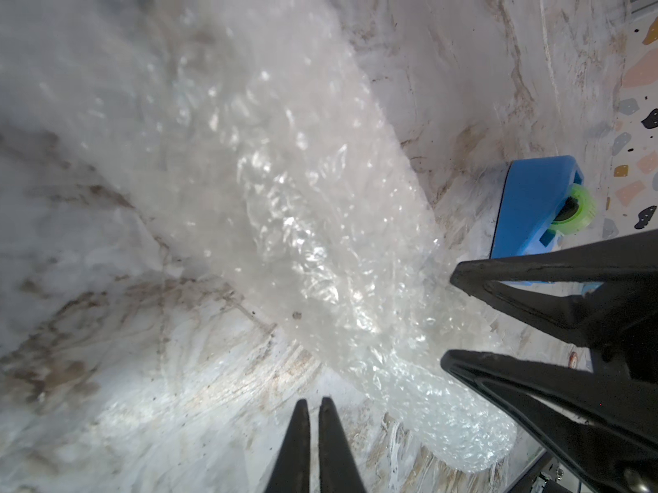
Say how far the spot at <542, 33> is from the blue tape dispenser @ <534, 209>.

Around 8.0 in

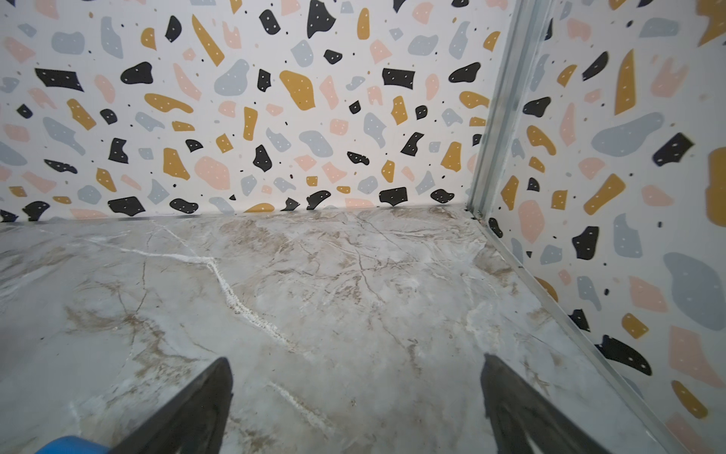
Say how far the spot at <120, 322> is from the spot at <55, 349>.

Around 1.9 in

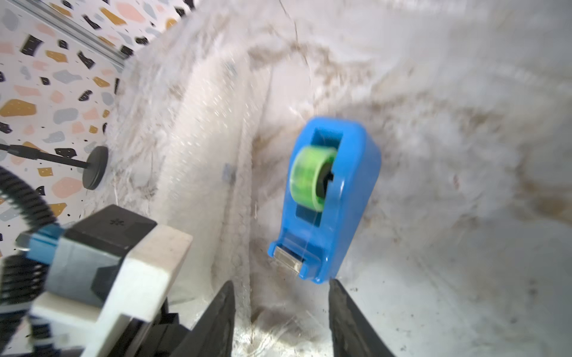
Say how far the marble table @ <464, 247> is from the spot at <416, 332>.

Around 2.4 in

